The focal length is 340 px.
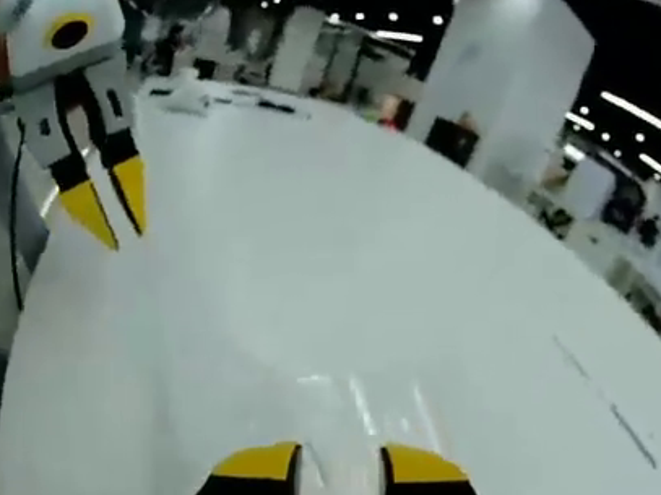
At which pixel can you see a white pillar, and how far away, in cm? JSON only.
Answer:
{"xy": [514, 67], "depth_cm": 200.2}

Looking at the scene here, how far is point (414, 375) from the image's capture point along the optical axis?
10.36 inches

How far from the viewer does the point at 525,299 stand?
0.466 metres

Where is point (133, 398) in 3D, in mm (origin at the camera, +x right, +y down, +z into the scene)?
(-120, 89, 168)

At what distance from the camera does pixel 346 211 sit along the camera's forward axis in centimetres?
50.3

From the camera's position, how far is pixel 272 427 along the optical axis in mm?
187

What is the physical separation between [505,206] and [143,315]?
3.563 ft

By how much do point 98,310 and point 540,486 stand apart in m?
0.372

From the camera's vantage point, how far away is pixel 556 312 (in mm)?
467

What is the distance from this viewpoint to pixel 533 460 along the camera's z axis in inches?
8.24

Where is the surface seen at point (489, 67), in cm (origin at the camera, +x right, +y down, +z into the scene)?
(120.0, -140.9, 216.8)

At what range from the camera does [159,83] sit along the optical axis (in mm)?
1043

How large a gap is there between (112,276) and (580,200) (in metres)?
2.378

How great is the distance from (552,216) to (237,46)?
442.0 cm

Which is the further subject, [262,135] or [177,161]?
[262,135]

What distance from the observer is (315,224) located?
1.429ft

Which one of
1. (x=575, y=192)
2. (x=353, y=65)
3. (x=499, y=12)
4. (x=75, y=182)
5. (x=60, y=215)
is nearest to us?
(x=75, y=182)

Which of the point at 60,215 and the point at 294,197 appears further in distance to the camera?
the point at 294,197
